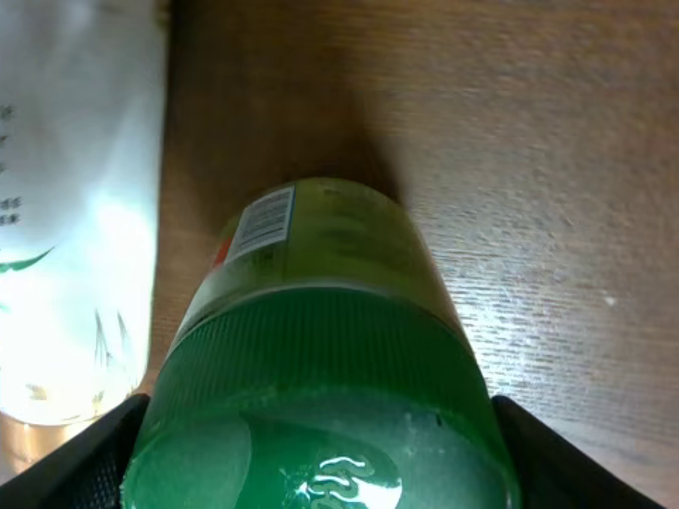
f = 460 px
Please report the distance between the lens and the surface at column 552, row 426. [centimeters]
Estimated at 20.0 cm.
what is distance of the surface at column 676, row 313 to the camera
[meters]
Somewhere near 0.171 m.
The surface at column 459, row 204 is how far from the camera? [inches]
Its depth is about 6.0 in.
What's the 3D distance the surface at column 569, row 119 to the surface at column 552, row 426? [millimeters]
Around 130 mm.
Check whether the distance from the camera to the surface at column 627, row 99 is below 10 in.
yes
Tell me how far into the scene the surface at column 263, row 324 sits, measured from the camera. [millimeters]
Its depth is about 78 mm.
